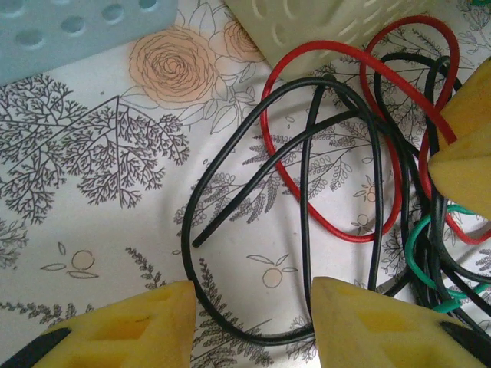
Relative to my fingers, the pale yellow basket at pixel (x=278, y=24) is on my right.
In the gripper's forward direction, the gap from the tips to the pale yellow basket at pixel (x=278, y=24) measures 7.1 centimeters.
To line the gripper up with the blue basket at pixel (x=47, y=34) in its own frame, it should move 7.1 centimeters to the left and 7.4 centimeters up.
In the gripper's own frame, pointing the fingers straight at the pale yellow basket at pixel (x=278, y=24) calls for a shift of 1.1 centimeters to the right and 7.8 centimeters up.
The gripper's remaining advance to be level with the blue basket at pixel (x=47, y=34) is 4.5 centimeters.
